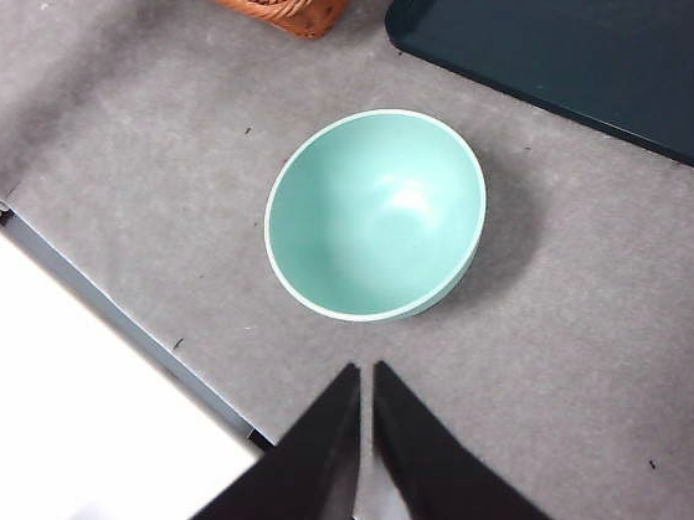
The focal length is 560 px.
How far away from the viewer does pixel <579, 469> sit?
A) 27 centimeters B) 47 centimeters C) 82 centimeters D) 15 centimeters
A
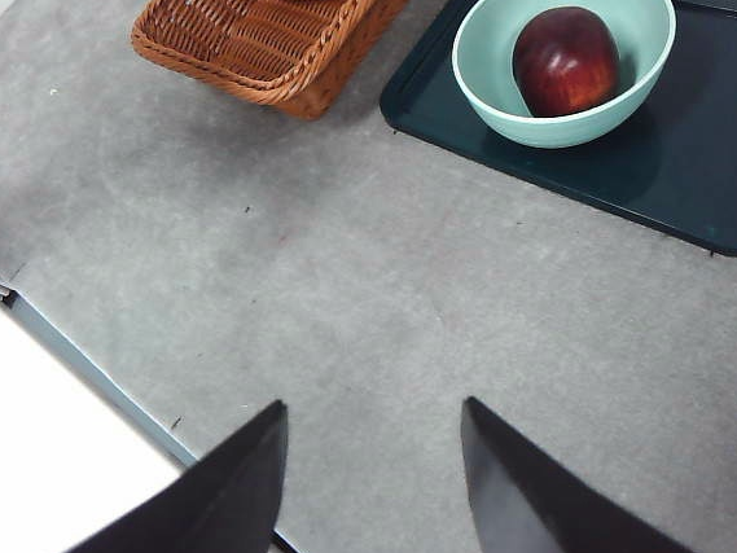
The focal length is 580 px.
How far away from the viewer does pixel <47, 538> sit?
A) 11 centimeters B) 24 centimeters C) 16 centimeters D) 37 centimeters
D
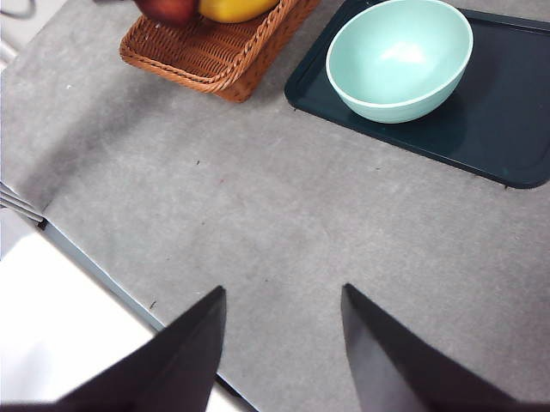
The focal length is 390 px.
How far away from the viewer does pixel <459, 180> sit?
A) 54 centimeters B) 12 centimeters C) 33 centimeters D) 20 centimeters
C
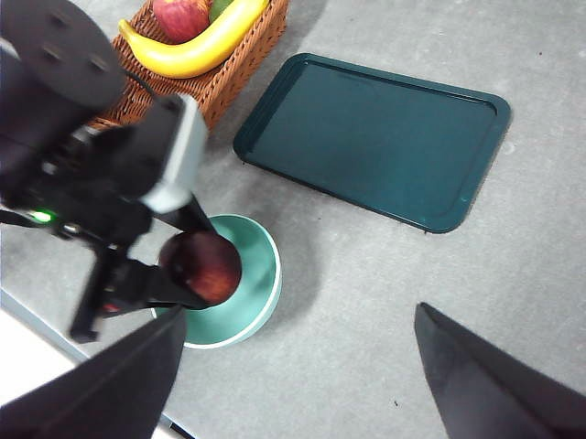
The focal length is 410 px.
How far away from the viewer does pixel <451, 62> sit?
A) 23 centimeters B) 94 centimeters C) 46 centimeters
C
